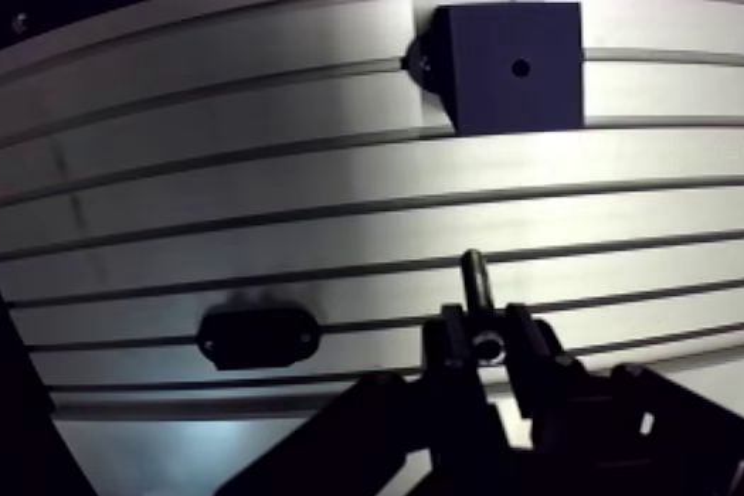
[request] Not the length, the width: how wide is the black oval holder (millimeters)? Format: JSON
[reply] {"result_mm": 47}
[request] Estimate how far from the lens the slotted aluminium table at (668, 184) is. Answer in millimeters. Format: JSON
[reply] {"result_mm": 384}
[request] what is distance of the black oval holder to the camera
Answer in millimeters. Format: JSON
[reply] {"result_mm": 425}
